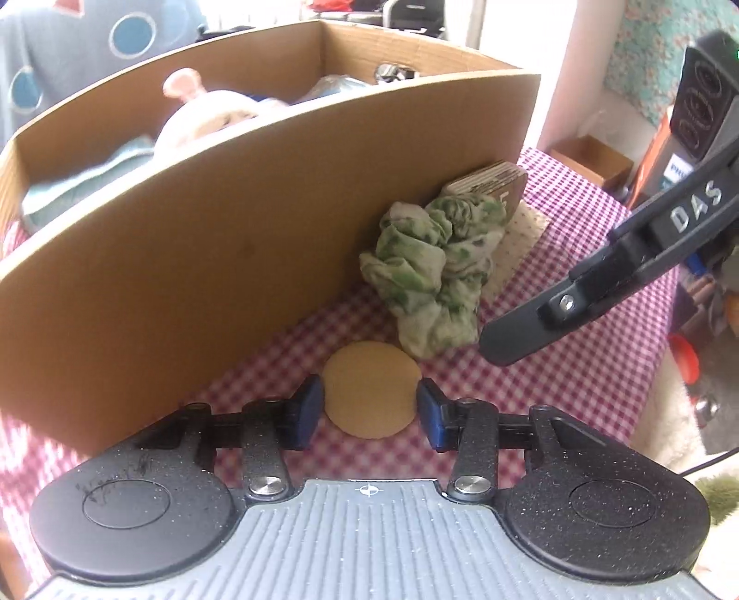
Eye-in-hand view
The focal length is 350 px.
- Which is the closer of the two, the spot at [595, 236] or the spot at [240, 143]?
= spot at [240, 143]
- distance from camera to the spot at [236, 281]? I need it in m.
= 0.129
- Does the spot at [472, 193] sit beyond the 0.42 metres mark from the camera? Return a boolean.
= False
- Say how far the spot at [240, 143] is from the spot at [239, 171]. I need it in m.
= 0.009
